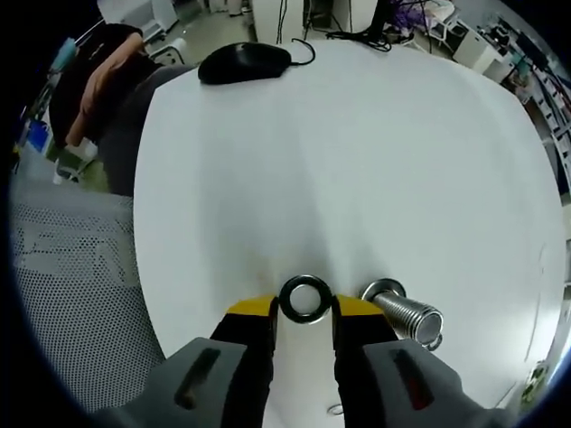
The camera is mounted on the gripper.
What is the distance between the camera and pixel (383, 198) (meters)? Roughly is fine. 0.13
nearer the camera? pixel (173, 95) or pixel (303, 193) pixel (303, 193)
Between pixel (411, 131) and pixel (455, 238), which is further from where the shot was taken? pixel (411, 131)
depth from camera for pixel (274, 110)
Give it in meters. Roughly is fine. 0.16
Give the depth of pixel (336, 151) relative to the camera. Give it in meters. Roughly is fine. 0.14
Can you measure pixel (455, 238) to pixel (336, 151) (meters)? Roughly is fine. 0.14
